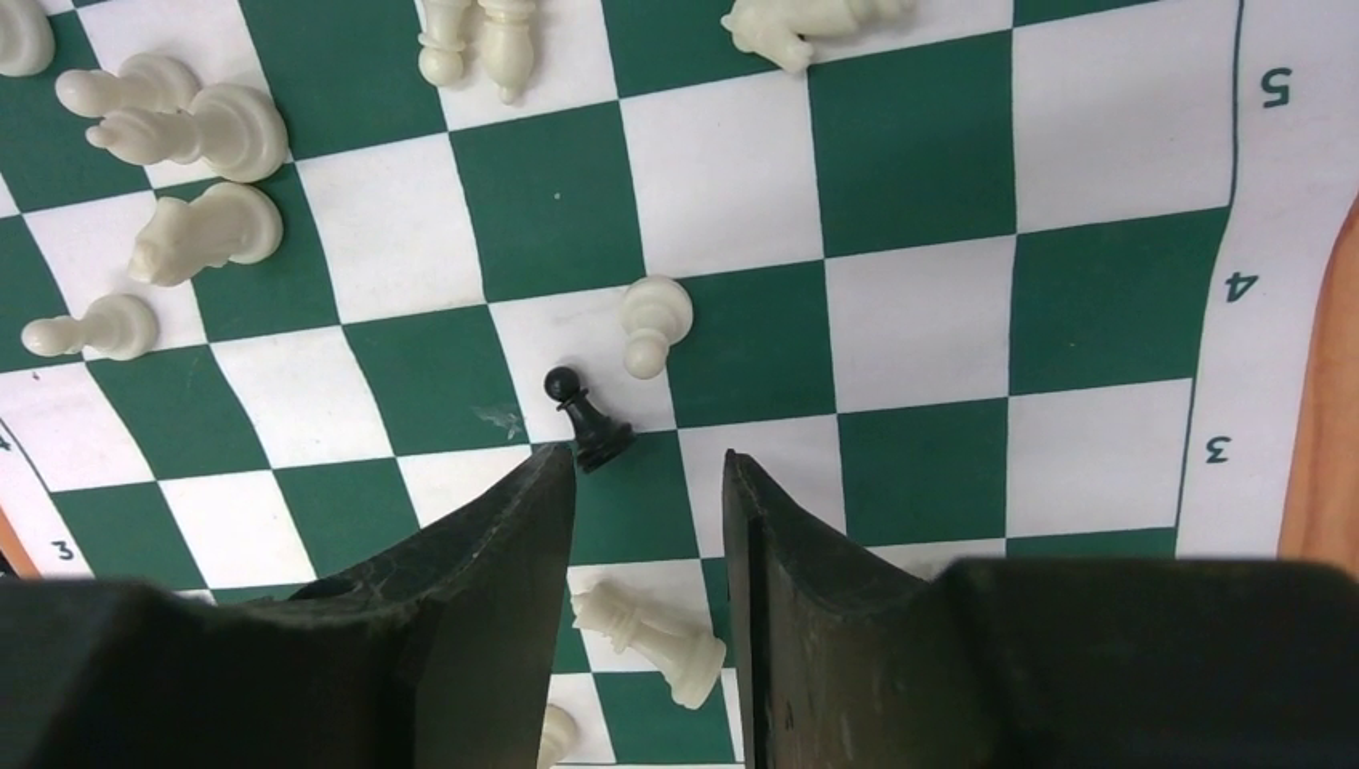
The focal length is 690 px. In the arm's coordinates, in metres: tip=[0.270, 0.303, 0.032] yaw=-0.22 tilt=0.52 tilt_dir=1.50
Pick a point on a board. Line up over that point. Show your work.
Board: pixel (987, 228)
Spot straight below the gripper: (654, 433)
Gap right in the picture ≈ 0.069 m
Gap up in the picture ≈ 0.049 m
Picture right, in the arm's axes = (cos(yaw), sin(yaw)) = (cos(-0.22), sin(-0.22)) = (0.976, -0.218)
Picture up, in the arm's axes = (-sin(yaw), cos(yaw)) = (0.218, 0.976)
Move = gap right × picture right + gap up × picture up = 0.069 × (0.976, -0.218) + 0.049 × (0.218, 0.976) = (0.078, 0.033) m
New position = tip + move = (0.270, 0.303) + (0.078, 0.033) = (0.348, 0.336) m
Distance to move = √(0.078² + 0.033²) = 0.085 m
Lined up before moving (within 0.02 m)? 0.085 ≥ 0.02, so no
